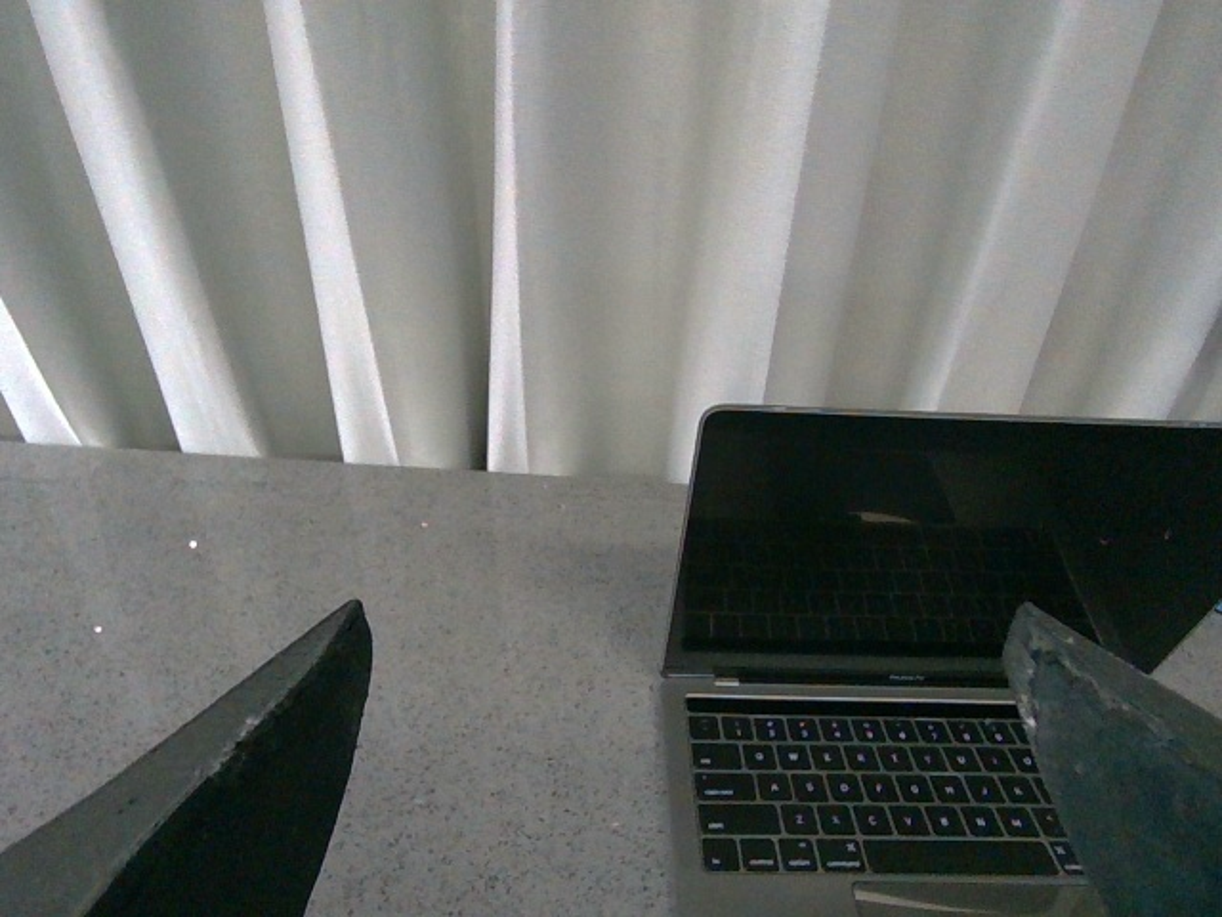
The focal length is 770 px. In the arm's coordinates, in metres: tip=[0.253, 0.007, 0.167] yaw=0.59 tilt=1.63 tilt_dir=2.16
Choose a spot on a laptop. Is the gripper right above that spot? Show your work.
Laptop: pixel (854, 768)
Spot straight below the gripper: below the image
Gap right in the image ≈ 0.133 m
Gap up in the image ≈ 0.213 m
Image right, in the arm's axes = (cos(yaw), sin(yaw)) = (cos(0.59), sin(0.59)) = (0.831, 0.556)
Image up, in the arm's axes = (-sin(yaw), cos(yaw)) = (-0.556, 0.831)
Move = gap right × image right + gap up × image up = 0.133 × (0.831, 0.556) + 0.213 × (-0.556, 0.831) = (-0.008, 0.251) m
Target = tip + move = (0.253, 0.007) + (-0.008, 0.251) = (0.245, 0.258) m
Distance to move = √((-0.008)² + 0.251²) = 0.251 m
Lined up (within 0.02 m)? 0.251 ≥ 0.02, so no
